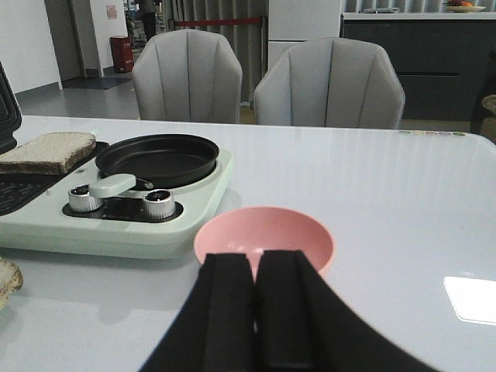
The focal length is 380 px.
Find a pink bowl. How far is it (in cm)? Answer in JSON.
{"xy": [250, 230], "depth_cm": 41.3}
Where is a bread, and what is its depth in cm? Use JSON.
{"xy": [54, 153], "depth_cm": 53.4}
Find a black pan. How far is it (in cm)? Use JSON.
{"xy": [163, 160], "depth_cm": 55.8}
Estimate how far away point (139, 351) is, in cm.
32.0
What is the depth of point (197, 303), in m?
0.088
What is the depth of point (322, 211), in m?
0.528
